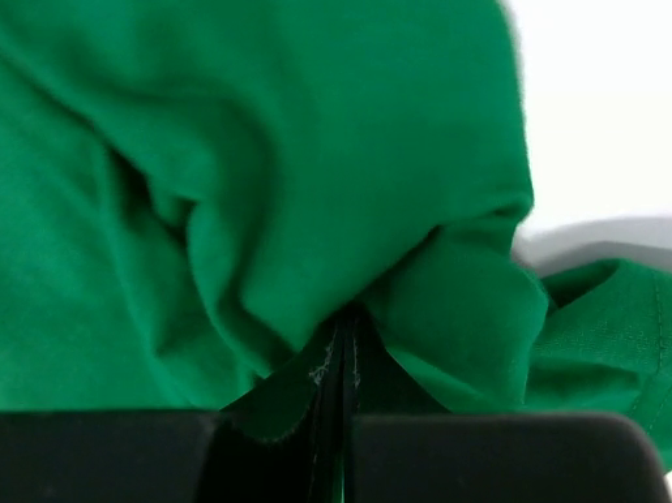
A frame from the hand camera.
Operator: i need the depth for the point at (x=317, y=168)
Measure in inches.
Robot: 4.5 inches.
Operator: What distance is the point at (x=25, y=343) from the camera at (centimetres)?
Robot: 14.8 centimetres.
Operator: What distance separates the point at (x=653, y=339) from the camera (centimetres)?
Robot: 12.3 centimetres.
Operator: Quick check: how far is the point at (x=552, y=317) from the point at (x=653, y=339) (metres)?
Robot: 0.025 metres.
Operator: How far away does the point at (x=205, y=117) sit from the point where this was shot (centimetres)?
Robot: 11.2 centimetres.
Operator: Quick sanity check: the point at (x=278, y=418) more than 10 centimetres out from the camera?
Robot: No.
